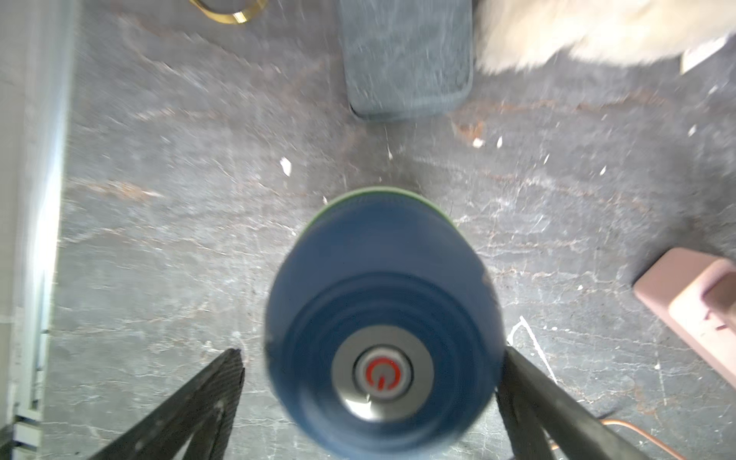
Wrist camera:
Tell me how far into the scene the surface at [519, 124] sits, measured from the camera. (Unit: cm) Around 16.8 centimetres.
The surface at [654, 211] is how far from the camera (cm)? Around 17.7 centimetres.
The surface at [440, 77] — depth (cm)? Around 13.3 centimetres.
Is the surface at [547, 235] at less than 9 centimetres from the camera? No.
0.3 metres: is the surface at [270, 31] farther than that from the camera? No.
